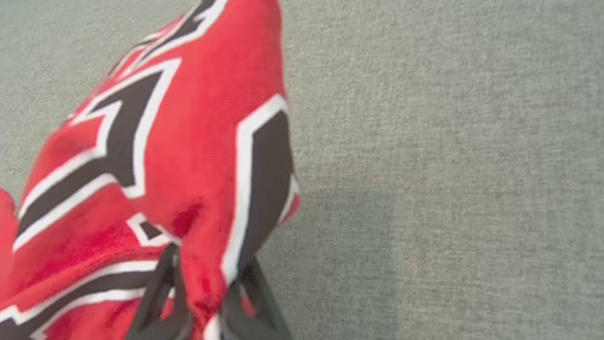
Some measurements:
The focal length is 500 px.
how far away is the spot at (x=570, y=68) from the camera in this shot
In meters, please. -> Its depth is about 0.186 meters.
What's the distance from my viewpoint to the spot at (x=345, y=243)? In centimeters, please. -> It's 17.3 centimeters away.
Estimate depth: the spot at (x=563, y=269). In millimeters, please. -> It's roughly 152 millimeters from the lens.
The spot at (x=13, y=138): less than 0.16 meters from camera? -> no
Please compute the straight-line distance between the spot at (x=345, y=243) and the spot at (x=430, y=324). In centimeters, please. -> They're about 3.6 centimeters apart.
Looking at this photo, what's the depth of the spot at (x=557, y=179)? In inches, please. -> Around 6.6 inches.
